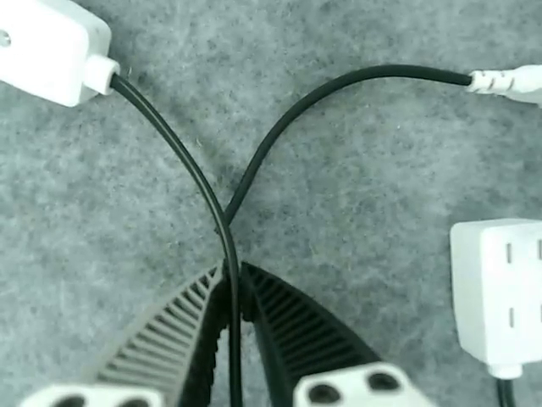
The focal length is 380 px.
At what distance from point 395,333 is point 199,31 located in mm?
138

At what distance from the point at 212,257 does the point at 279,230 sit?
27 millimetres

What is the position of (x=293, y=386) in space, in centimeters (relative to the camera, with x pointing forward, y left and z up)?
(7.2, -0.5, -3.4)

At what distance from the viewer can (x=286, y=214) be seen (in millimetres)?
145

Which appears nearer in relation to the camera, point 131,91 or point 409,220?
point 131,91

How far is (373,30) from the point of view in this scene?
157 millimetres

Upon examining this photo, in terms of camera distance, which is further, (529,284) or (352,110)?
(352,110)

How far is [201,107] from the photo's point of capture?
0.15 metres

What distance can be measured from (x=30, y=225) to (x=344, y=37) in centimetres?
13.8

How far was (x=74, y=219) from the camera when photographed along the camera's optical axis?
0.446ft

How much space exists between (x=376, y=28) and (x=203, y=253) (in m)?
0.11

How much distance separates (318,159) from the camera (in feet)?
0.49

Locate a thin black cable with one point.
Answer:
(186, 158)

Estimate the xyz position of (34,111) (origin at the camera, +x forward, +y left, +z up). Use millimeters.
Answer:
(139, 85, 33)

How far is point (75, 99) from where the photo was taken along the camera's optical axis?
0.13 metres

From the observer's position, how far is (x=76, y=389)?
6.9cm

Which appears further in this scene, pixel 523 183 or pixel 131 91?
pixel 523 183

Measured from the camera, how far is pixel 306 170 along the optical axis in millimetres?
148
